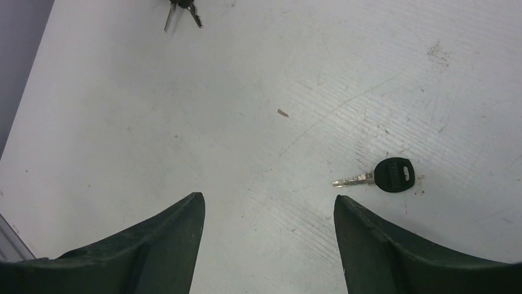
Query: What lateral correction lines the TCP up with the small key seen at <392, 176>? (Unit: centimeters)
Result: right by 9.2
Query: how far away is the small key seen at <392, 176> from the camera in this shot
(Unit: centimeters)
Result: 22.4
